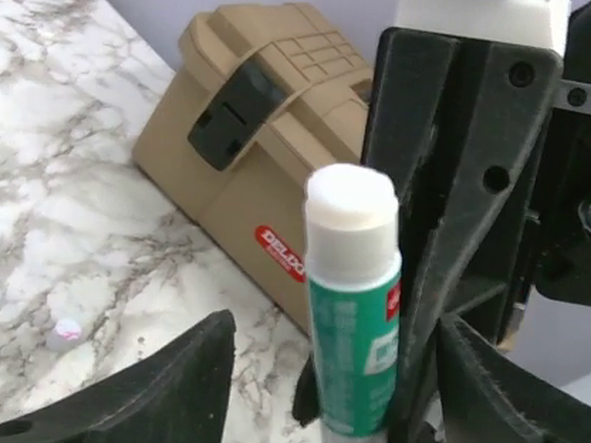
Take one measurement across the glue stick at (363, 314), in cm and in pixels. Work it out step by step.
Real span ≈ 1.9 cm
Endpoints: (310, 314), (398, 314)
Span in the image = 398 - 310 = 88 px
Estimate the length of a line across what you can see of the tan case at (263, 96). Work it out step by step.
Real span ≈ 28.0 cm
Endpoints: (219, 245), (291, 4)
Span in the image = √((291 - 219)² + (245 - 4)²) = 252 px
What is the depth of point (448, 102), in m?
0.181
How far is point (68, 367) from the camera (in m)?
0.438
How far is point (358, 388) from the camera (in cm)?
13.2
